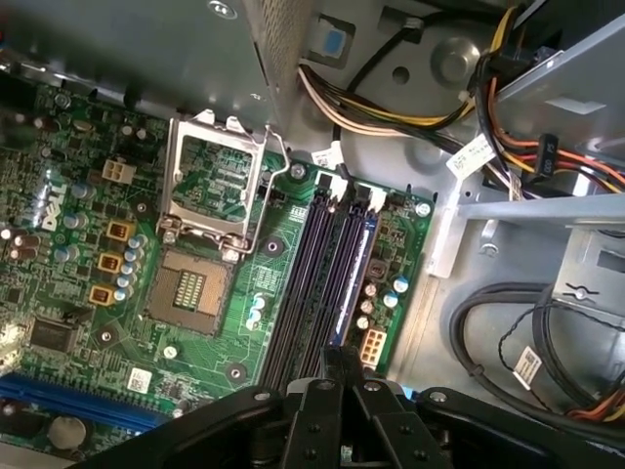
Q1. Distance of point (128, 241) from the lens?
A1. 20 cm

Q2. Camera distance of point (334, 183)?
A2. 19 cm

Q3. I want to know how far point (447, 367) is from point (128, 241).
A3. 20 cm

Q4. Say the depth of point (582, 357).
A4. 23 cm

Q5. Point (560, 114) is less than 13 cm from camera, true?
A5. No

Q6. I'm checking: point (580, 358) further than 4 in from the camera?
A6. Yes

